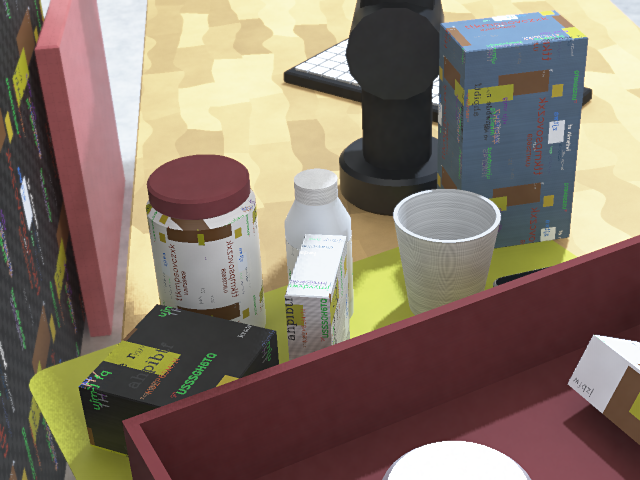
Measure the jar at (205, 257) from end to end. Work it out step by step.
Physical size ≈ 10.9 cm
Endpoints: (196, 155), (210, 315)
Size in pixels = √((210 − 196)² + (315 − 155)²) = 161 px
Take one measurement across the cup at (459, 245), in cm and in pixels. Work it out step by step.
Physical size ≈ 6.7 cm
Endpoints: (400, 256), (495, 239)
Size in pixels = √((495 − 400)² + (256 − 239)²) = 97 px
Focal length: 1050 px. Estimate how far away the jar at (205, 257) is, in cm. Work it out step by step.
Depth = focal length × physical size / size in pixels = 1050 × 10.9 / 161 = 71.1 cm
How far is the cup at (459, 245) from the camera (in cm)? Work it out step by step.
Depth = focal length × physical size / size in pixels = 1050 × 6.7 / 97 = 72.5 cm
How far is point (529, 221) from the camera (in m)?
0.83
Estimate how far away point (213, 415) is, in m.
0.59
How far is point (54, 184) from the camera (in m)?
1.98
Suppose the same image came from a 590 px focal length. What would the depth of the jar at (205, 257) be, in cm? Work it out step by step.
Depth = focal length × physical size / size in pixels = 590 × 10.9 / 161 = 39.9 cm
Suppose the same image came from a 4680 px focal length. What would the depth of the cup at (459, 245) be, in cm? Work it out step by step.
Depth = focal length × physical size / size in pixels = 4680 × 6.7 / 97 = 323.3 cm
